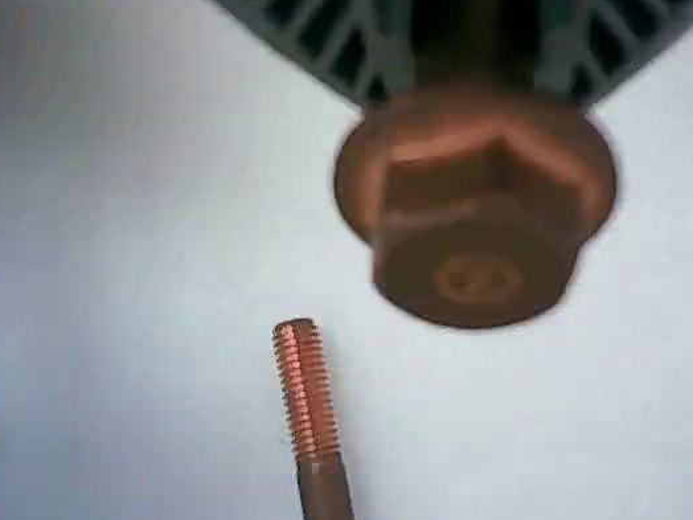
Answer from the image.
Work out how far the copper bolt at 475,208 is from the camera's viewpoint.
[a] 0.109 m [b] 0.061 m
b
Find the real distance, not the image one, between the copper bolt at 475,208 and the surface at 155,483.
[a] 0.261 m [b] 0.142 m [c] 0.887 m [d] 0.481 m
a
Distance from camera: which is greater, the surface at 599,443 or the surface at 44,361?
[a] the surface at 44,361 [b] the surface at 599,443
b
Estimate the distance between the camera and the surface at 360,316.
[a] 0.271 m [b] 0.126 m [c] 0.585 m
a
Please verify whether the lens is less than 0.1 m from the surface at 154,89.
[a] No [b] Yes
a
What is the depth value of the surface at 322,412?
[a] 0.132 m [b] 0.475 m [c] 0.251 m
c
